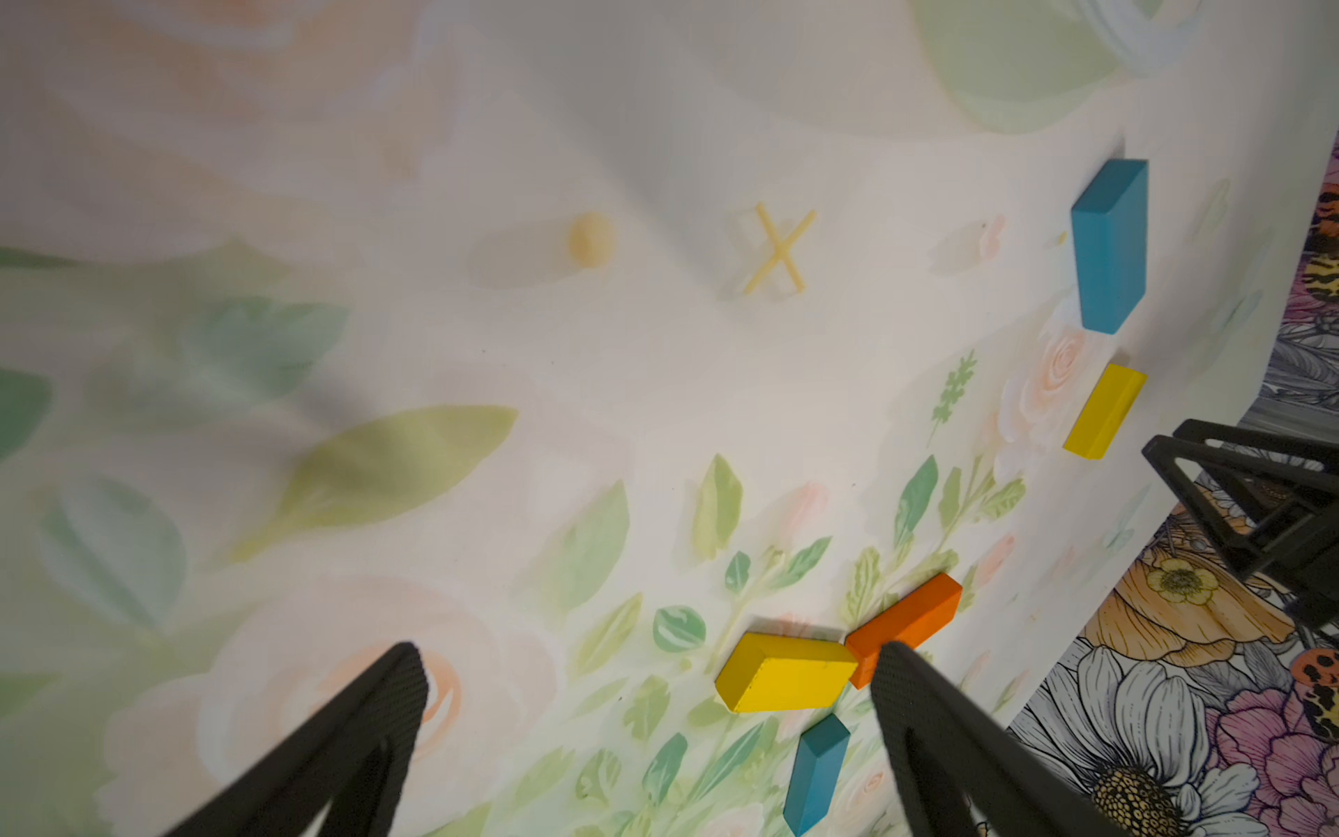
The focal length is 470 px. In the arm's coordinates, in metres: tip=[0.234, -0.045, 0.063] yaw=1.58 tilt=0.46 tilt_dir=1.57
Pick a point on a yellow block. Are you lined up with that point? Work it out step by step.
Yellow block: pixel (783, 672)
Where the gripper would land: (570, 503)
Offset right in the picture ~ 0.088 m
Offset up in the picture ~ -0.115 m
Picture right, in the arm's axes = (cos(yaw), sin(yaw)) = (cos(1.58), sin(1.58)) = (-0.009, 1.000)
Picture up, in the arm's axes = (-sin(yaw), cos(yaw)) = (-1.000, -0.009)
Move = offset right * picture right + offset up * picture up = 0.088 * (-0.009, 1.000) + (-0.115) * (-1.000, -0.009) = (0.114, 0.089) m
Goal = tip + move = (0.234, -0.045) + (0.114, 0.089) = (0.348, 0.044) m
Length of the move = sqrt(0.114**2 + 0.089**2) = 0.145 m
Lined up (within 0.02 m)? 0.145 >= 0.02, so no
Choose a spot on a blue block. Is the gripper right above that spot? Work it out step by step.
Blue block: pixel (1109, 216)
Where the gripper would land: (570, 503)
Offset right in the picture ~ 0.254 m
Offset up in the picture ~ 0.063 m
Picture right, in the arm's axes = (cos(yaw), sin(yaw)) = (cos(1.58), sin(1.58)) = (-0.009, 1.000)
Picture up, in the arm's axes = (-sin(yaw), cos(yaw)) = (-1.000, -0.009)
Move = offset right * picture right + offset up * picture up = 0.254 * (-0.009, 1.000) + 0.063 * (-1.000, -0.009) = (-0.065, 0.253) m
Goal = tip + move = (0.234, -0.045) + (-0.065, 0.253) = (0.169, 0.208) m
Length of the move = sqrt((-0.065)**2 + 0.253**2) = 0.261 m
Lined up (within 0.02 m)? 0.261 >= 0.02, so no
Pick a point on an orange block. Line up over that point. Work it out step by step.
Orange block: pixel (913, 620)
Where the gripper would land: (570, 503)
Offset right in the picture ~ 0.192 m
Offset up in the picture ~ -0.142 m
Picture right, in the arm's axes = (cos(yaw), sin(yaw)) = (cos(1.58), sin(1.58)) = (-0.009, 1.000)
Picture up, in the arm's axes = (-sin(yaw), cos(yaw)) = (-1.000, -0.009)
Move = offset right * picture right + offset up * picture up = 0.192 * (-0.009, 1.000) + (-0.142) * (-1.000, -0.009) = (0.140, 0.193) m
Goal = tip + move = (0.234, -0.045) + (0.140, 0.193) = (0.374, 0.148) m
Length of the move = sqrt(0.140**2 + 0.193**2) = 0.238 m
Lined up to begin with (within 0.02 m)? 0.238 >= 0.02, so no
